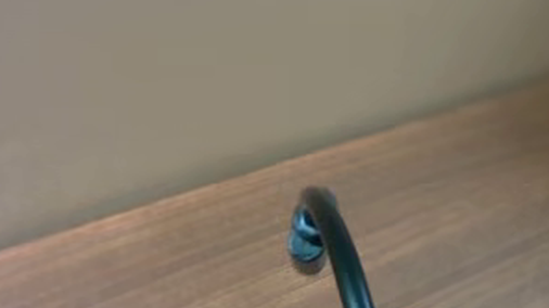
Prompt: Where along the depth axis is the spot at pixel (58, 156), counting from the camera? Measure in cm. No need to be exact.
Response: 59

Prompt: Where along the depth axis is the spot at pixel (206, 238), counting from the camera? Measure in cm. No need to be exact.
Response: 63

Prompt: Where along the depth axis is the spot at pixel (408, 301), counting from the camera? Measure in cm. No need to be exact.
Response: 57

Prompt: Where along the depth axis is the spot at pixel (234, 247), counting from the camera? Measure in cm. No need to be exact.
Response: 62

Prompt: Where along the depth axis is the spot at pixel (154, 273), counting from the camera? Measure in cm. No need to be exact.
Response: 60

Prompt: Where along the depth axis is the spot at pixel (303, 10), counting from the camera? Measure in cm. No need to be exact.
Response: 60

